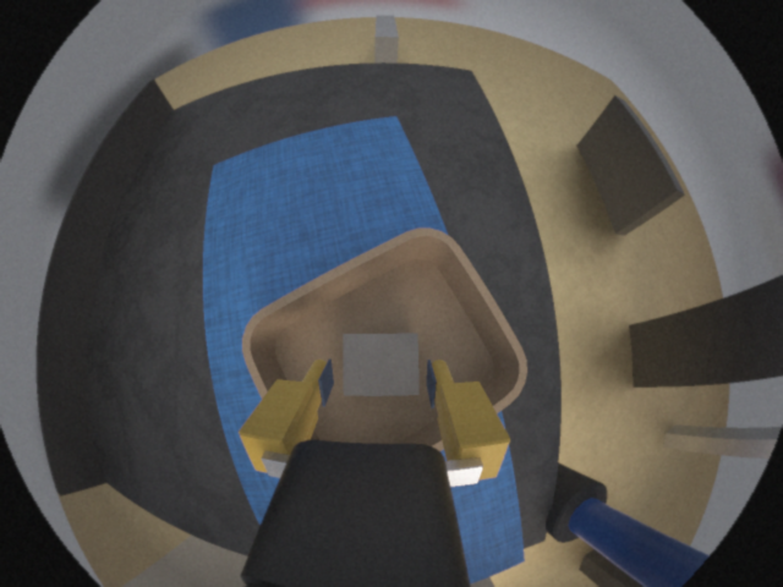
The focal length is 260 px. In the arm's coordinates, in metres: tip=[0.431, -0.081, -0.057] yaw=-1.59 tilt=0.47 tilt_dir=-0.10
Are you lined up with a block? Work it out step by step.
Block: pixel (381, 365)
Where the gripper would land: (379, 371)
Gap right in the image: about 0.001 m
Gap up in the image: about 0.005 m
Image right, in the arm's axes = (cos(yaw), sin(yaw)) = (cos(-1.59), sin(-1.59)) = (-0.019, -1.000)
Image up, in the arm's axes = (-sin(yaw), cos(yaw)) = (1.000, -0.019)
Move = gap right * image right + gap up * image up = 0.001 * (-0.019, -1.000) + 0.005 * (1.000, -0.019) = (0.005, -0.001) m
Target = tip + move = (0.431, -0.081) + (0.005, -0.001) = (0.436, -0.082) m
Length of the move = sqrt(0.005^2 + (-0.001)^2) = 0.005 m
Lined up (within 0.02 m)? 0.005 < 0.02, so yes
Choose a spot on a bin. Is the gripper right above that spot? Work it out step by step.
Bin: pixel (389, 301)
Where the gripper would land: (379, 371)
Gap right in the image: about 0.009 m
Gap up in the image: about 0.062 m
Image right, in the arm's axes = (cos(yaw), sin(yaw)) = (cos(-1.59), sin(-1.59)) = (-0.019, -1.000)
Image up, in the arm's axes = (-sin(yaw), cos(yaw)) = (1.000, -0.019)
Move = gap right * image right + gap up * image up = 0.009 * (-0.019, -1.000) + 0.062 * (1.000, -0.019) = (0.062, -0.010) m
Target = tip + move = (0.431, -0.081) + (0.062, -0.010) = (0.493, -0.091) m
Length of the move = sqrt(0.062^2 + (-0.010)^2) = 0.063 m
Lined up (within 0.02 m)? 0.063 >= 0.02, so no
